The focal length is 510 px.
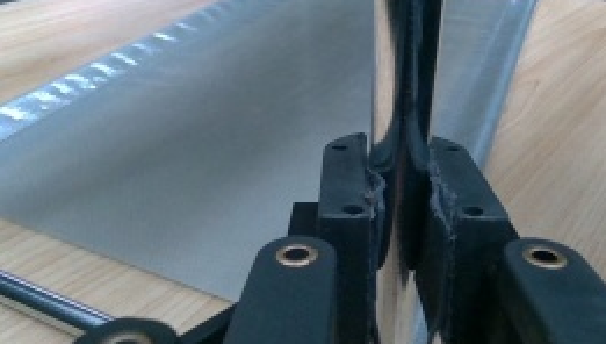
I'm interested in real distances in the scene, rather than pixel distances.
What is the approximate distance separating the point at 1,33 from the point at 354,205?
0.461 metres

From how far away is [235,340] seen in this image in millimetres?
57

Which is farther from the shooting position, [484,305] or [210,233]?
[210,233]

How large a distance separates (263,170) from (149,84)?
5.22 inches

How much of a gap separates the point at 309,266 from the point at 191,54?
34.2 centimetres

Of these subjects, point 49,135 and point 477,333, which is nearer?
point 477,333

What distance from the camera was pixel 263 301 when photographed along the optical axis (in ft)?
0.208

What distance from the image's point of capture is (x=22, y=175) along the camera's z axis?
262mm

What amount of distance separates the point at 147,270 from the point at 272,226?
0.053 meters

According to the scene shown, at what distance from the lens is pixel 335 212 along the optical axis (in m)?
0.079

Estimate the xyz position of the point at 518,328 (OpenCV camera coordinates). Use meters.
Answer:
(0.028, 0.020, 0.064)

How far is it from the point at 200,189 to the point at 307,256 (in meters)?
0.180

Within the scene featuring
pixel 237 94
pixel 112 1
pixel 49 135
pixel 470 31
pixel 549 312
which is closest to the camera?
pixel 549 312

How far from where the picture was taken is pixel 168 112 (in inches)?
12.22

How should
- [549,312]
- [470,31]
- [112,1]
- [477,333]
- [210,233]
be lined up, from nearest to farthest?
[549,312], [477,333], [210,233], [470,31], [112,1]

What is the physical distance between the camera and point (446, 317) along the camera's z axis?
7.9 centimetres

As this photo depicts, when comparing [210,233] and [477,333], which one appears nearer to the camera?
[477,333]

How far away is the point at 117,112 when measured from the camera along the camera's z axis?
31.2 cm

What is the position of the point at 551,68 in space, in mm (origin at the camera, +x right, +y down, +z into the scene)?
(180, -75, 349)

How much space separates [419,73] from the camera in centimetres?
7.8

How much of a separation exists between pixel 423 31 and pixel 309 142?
0.667ft

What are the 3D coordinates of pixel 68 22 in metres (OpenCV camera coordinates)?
(-0.208, -0.134, 0.458)

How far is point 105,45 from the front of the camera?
0.410 metres
